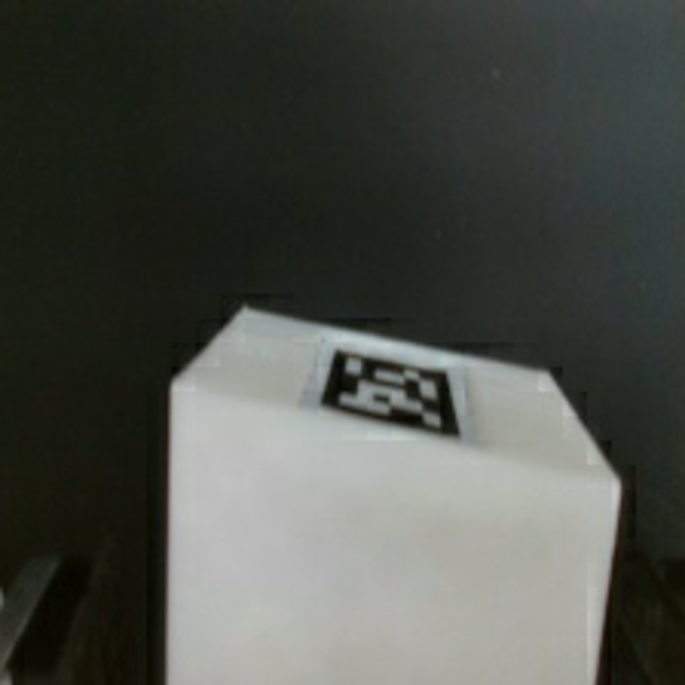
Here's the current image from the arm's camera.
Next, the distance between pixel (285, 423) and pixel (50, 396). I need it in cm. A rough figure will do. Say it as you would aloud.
Six centimetres

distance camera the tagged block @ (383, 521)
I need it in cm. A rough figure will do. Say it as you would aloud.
Seven centimetres

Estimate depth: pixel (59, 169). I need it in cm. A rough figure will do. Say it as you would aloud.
Nine centimetres

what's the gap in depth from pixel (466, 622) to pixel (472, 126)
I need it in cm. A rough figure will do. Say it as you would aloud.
Two centimetres

